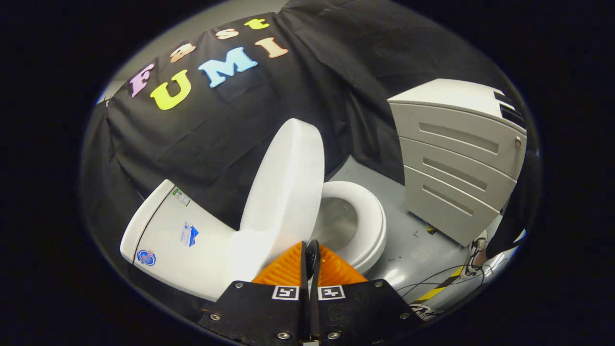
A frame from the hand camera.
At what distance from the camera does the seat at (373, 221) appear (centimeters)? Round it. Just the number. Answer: 31
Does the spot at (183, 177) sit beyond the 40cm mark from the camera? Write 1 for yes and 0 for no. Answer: 1
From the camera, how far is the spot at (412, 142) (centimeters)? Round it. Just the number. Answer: 36
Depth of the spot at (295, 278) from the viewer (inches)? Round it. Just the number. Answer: 3
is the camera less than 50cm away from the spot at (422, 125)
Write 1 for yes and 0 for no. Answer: 1
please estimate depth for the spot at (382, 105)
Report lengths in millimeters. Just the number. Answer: 793
